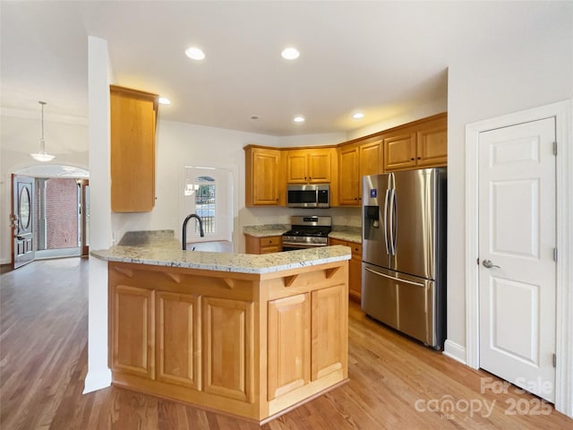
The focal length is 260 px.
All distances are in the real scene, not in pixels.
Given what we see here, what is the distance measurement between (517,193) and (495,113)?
66cm

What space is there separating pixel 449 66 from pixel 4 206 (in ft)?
25.6

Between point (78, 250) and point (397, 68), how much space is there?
9.33 meters

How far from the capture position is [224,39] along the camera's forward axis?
2.03m

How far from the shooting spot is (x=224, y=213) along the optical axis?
181 inches

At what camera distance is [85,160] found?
16.7 ft

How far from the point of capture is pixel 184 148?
13.8 ft

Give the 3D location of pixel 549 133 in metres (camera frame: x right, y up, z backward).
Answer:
(1.80, 0.55, -1.80)

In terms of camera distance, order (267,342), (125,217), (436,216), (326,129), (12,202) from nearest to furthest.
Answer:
(267,342) < (436,216) < (125,217) < (326,129) < (12,202)

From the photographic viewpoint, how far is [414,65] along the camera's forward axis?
2.40 m

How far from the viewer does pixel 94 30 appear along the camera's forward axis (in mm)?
1917

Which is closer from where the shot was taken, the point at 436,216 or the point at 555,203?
the point at 555,203

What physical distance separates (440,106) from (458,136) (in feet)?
3.66

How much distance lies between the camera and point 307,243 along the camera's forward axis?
4277 mm

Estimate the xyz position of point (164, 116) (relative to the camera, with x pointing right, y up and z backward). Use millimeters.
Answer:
(-1808, 1451, -3896)

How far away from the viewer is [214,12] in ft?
5.70

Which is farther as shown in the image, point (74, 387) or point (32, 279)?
point (32, 279)

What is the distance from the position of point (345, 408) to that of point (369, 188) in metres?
2.25

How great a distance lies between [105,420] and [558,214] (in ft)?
10.6

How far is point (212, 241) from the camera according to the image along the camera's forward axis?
4.50 metres

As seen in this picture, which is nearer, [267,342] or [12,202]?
[267,342]

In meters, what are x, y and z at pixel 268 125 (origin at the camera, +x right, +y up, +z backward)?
(-0.30, 1.45, -4.30)

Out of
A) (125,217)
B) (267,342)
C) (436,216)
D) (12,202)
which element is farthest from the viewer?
(12,202)
